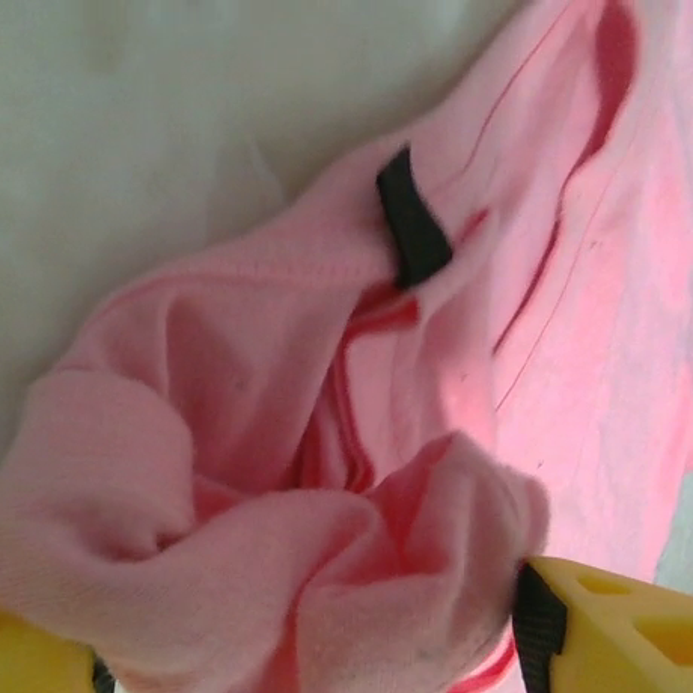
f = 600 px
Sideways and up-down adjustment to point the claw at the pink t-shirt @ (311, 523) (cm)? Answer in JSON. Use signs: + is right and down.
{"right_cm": -0.1, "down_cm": -1.5}
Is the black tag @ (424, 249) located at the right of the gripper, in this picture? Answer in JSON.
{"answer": true}
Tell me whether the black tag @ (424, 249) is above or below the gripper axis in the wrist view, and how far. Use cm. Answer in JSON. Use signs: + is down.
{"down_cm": -4.4}
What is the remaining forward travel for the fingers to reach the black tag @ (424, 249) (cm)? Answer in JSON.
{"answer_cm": 3.7}
